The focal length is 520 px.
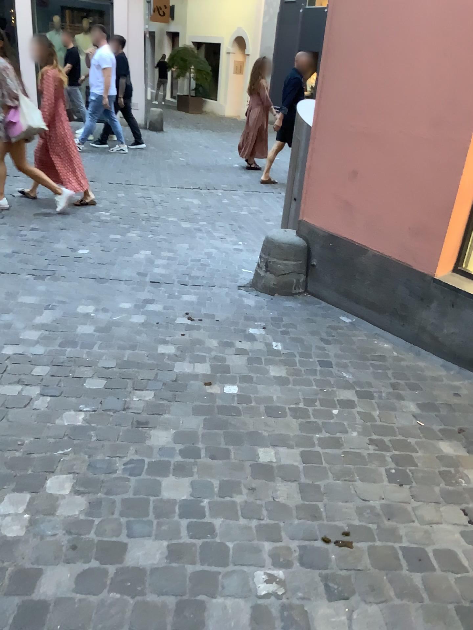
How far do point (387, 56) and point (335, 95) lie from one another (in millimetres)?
444

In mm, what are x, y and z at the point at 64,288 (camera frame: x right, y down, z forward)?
(-1146, -135, 3488)

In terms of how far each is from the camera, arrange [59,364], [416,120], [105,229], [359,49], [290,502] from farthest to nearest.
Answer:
1. [105,229]
2. [359,49]
3. [416,120]
4. [59,364]
5. [290,502]

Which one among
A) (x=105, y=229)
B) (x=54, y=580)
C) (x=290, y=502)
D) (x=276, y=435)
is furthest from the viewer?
(x=105, y=229)

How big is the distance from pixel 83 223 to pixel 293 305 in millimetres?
2358

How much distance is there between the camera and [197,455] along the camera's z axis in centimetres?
199

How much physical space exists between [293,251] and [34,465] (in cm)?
236

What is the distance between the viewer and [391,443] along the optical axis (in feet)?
7.04

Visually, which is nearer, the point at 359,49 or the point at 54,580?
the point at 54,580

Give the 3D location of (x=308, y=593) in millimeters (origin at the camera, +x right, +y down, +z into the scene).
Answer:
(201, 793, 1451)

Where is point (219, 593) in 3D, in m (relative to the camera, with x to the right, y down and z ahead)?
(-0.04, 0.78, 1.43)

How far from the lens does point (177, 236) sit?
4.78m

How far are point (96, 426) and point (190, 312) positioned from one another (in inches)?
51.3

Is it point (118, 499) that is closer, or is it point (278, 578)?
point (278, 578)

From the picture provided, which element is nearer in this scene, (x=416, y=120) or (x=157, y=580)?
(x=157, y=580)

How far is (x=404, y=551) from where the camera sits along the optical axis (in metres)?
1.61

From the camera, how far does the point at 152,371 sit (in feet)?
8.36

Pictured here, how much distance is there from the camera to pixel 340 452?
6.76 feet

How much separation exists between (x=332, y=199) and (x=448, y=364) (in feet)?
4.23

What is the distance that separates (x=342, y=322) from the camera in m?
3.33

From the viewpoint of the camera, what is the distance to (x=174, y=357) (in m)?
2.71

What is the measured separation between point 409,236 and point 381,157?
1.60 feet

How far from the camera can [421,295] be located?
116 inches
